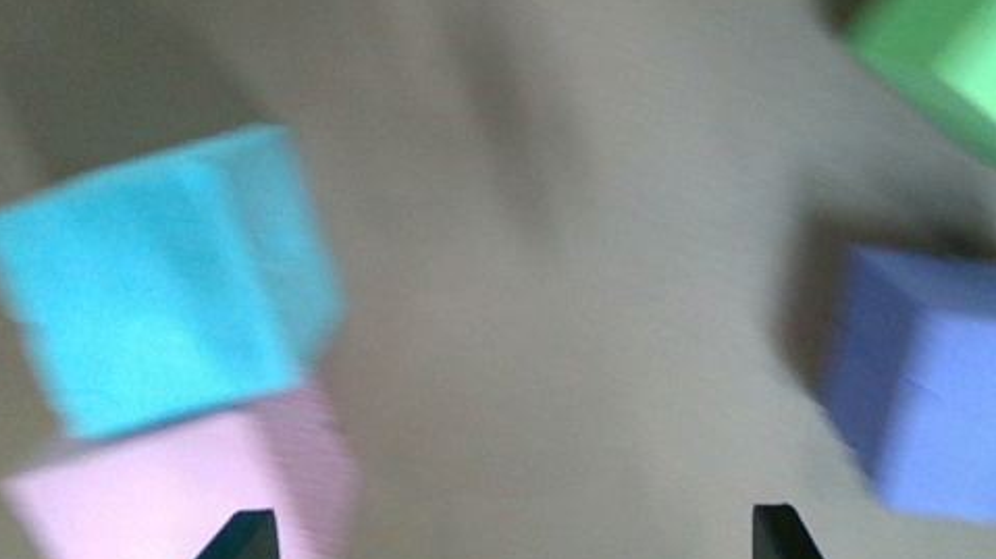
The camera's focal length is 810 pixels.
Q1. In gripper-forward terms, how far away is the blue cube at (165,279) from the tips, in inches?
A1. 1.4

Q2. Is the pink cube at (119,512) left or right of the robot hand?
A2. left

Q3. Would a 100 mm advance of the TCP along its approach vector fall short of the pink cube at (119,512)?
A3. nope

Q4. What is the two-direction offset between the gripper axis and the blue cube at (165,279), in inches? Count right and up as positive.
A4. [-3.4, 1.7]

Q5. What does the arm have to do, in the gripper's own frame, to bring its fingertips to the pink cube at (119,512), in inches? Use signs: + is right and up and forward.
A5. [-4.2, -0.8, 1.8]

